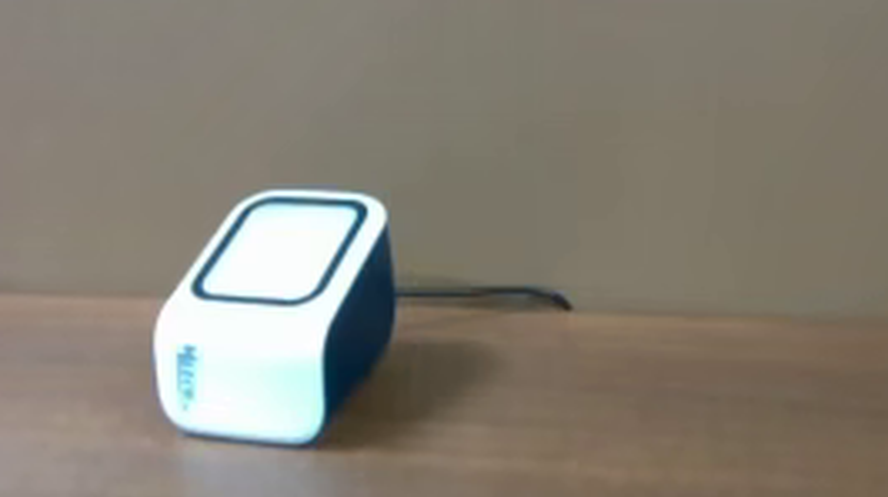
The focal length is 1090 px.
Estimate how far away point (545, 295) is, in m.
0.64
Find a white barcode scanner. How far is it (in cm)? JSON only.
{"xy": [278, 311], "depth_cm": 50.1}
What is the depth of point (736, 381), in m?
0.55
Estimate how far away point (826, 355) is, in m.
0.57
